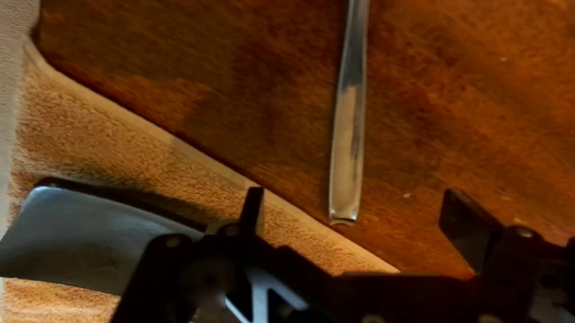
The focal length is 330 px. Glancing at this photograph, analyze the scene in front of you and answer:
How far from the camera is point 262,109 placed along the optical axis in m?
0.155

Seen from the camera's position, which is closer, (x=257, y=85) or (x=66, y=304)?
(x=257, y=85)

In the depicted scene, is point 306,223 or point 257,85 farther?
point 306,223

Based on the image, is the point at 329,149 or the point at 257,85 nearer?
the point at 257,85

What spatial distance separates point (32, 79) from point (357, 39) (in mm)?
141

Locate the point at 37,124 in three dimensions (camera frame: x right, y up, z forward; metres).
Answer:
(-0.121, 0.019, 0.159)

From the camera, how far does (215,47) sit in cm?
13.7

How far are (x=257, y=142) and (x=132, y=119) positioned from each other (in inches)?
2.37

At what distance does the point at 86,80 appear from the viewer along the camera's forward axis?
0.489 feet

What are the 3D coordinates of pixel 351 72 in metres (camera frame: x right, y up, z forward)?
(0.026, 0.039, 0.141)

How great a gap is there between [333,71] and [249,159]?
64 mm

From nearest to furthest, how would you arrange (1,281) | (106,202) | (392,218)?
(106,202)
(392,218)
(1,281)

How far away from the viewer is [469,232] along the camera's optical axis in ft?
0.444

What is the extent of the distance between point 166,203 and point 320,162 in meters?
0.086

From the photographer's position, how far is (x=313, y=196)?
19.0 cm

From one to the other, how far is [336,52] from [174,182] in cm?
10.3

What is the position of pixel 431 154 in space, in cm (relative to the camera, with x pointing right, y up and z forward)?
(7.2, 0.4, 16.8)

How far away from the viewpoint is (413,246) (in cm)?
21.6

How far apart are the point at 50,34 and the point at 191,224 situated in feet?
0.345

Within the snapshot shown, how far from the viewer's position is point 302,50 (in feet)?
0.448

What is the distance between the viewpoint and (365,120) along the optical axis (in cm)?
15.6

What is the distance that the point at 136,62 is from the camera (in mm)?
143

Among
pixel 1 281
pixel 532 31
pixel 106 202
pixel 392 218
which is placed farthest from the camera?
pixel 1 281
